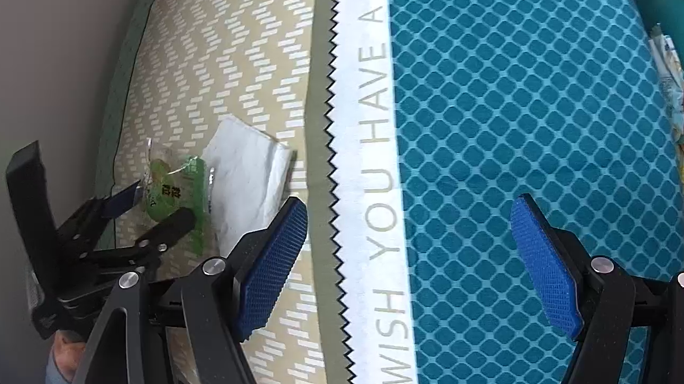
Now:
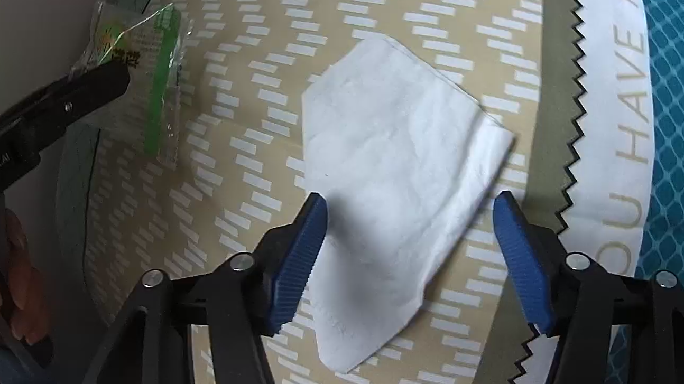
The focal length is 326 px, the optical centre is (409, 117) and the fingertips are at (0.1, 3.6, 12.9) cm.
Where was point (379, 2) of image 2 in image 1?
[227, 94]
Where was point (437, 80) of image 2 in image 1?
[251, 133]
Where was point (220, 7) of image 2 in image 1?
[159, 121]
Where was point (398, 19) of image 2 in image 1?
[236, 102]
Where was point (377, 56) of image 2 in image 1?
[227, 129]
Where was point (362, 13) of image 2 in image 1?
[220, 104]
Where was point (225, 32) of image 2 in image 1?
[163, 137]
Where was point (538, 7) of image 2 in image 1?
[307, 61]
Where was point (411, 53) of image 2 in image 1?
[241, 121]
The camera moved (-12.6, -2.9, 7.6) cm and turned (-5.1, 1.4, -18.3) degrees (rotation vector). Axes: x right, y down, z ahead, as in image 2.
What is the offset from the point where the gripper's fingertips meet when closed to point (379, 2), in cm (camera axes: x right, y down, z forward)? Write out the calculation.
Same point in image 1: (227, 94)
Lens distortion: too large to triangulate
Estimated depth ~ 15.6 cm
Right of the camera ~ -1.5 cm
Down from the camera ~ -5.8 cm
From the fingertips = (right, down, depth) - fingertips = (-1.5, -5.8, 15.6) - (0.1, 3.6, 12.9) = (-1.6, -9.4, 2.7) cm
Would the fingertips close on that exact spot? no
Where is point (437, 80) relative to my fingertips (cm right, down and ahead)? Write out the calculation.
Same point in image 1: (251, 133)
Lens distortion: too large to triangulate
Estimated depth ~ 13.9 cm
Right of the camera = (x - centre x) * depth / focal length = (437 - 409) * 13.9 / 326 = 1.2 cm
Down from the camera = (y - centre y) * depth / focal length = (80 - 117) * 13.9 / 326 = -1.6 cm
From the fingertips = (right, down, depth) - fingertips = (1.2, -1.6, 13.9) - (0.1, 3.6, 12.9) = (1.1, -5.2, 1.0) cm
Would the fingertips close on that exact spot? no
